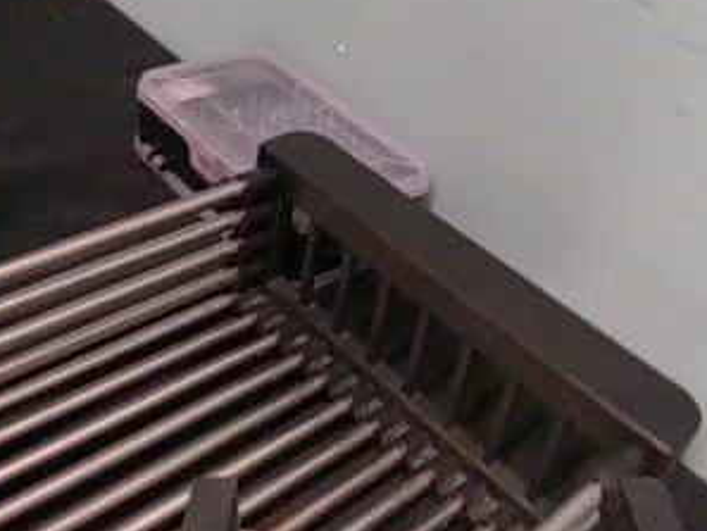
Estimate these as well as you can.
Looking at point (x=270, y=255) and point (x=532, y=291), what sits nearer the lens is point (x=532, y=291).
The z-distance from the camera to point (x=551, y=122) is 41.8 centimeters.
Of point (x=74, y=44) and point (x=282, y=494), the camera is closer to point (x=282, y=494).
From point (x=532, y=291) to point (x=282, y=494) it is 12.0 centimeters.
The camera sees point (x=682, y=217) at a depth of 38.0 centimeters.
